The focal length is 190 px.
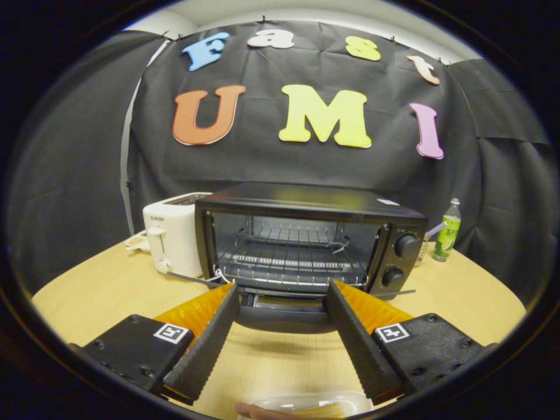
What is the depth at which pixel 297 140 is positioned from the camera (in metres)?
0.644

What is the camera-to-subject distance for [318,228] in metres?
0.465

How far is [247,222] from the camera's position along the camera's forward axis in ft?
1.423

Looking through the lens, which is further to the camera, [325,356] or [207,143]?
[207,143]

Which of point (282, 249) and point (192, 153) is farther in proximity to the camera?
point (192, 153)

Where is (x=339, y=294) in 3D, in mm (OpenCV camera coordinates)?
(43, 69, 120)

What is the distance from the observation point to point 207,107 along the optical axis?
2.098ft

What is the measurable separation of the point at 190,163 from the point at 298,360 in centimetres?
74.5

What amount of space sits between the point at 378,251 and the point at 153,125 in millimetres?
952

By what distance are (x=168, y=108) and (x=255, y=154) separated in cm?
51.6

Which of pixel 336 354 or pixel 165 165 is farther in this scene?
pixel 165 165

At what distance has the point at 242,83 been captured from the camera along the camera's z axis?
24.82 inches

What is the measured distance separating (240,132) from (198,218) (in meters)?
0.527

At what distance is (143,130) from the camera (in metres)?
0.629

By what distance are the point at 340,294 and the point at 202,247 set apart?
20.9 cm

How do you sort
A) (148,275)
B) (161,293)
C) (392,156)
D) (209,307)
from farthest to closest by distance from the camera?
(392,156) > (148,275) > (161,293) > (209,307)

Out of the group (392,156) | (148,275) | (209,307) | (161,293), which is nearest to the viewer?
(209,307)

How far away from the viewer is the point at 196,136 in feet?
2.123

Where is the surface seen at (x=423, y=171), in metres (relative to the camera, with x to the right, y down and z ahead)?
(0.587, -0.189, 0.612)

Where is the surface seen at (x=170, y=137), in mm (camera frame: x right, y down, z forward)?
(-455, -351, 647)

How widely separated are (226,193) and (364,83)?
2.812ft

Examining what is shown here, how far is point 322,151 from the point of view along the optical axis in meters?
0.642

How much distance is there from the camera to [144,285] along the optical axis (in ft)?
0.932
